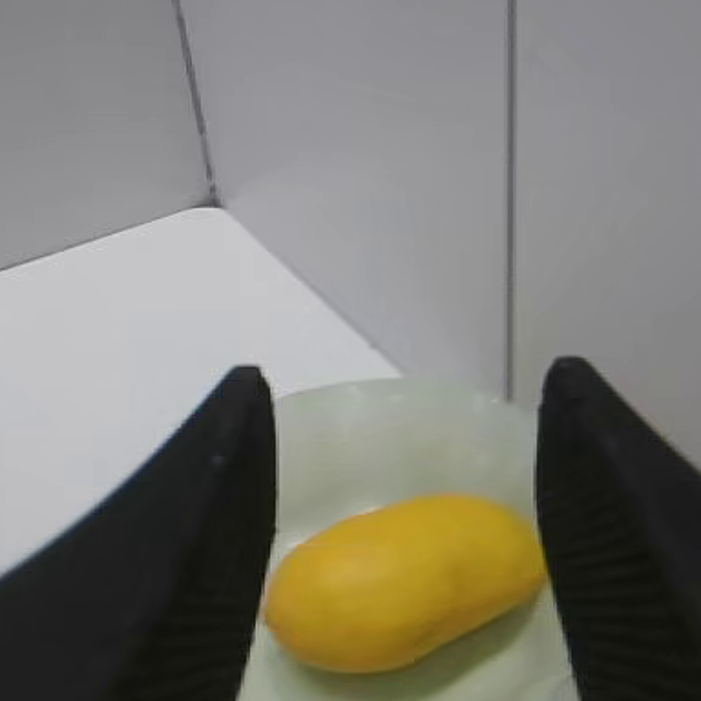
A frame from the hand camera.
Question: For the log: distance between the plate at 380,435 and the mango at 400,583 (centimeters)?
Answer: Roughly 10.8cm.

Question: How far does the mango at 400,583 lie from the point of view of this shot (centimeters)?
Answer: Roughly 36.7cm.

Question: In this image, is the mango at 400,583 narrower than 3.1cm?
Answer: No.

